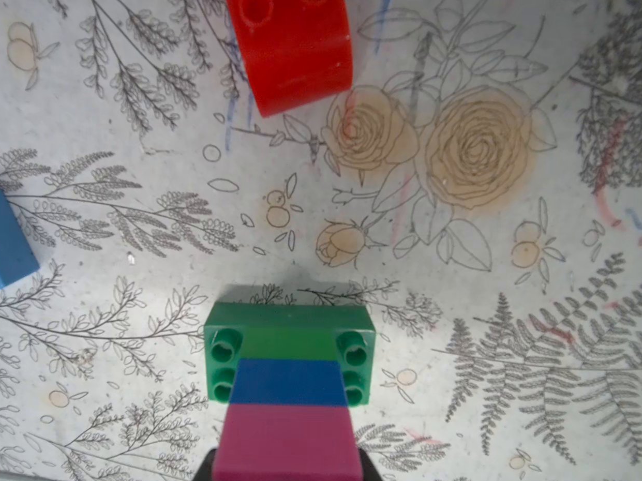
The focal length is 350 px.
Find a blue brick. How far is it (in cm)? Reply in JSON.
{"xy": [286, 384], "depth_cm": 9.4}
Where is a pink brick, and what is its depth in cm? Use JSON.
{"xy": [286, 438], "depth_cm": 7.7}
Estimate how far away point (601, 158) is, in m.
0.125
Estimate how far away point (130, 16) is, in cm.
11.4
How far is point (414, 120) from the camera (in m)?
0.122
